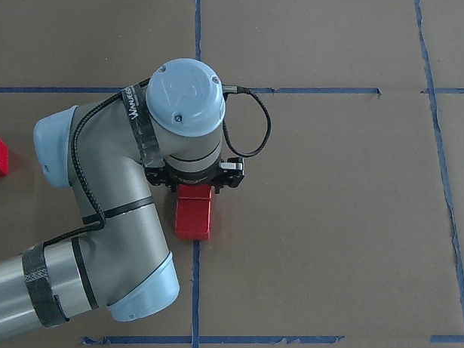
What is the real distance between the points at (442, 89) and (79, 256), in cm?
68.5
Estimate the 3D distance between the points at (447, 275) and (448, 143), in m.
0.216
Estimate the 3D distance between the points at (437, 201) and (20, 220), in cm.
65.2
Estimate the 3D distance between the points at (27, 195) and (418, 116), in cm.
65.3
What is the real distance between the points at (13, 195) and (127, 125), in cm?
39.3
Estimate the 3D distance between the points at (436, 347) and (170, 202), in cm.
44.0
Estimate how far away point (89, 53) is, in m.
0.925
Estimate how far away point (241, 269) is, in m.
0.794
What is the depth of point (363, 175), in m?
0.849
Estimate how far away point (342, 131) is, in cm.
86.9
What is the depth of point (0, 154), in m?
0.814
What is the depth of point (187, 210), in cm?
77.0
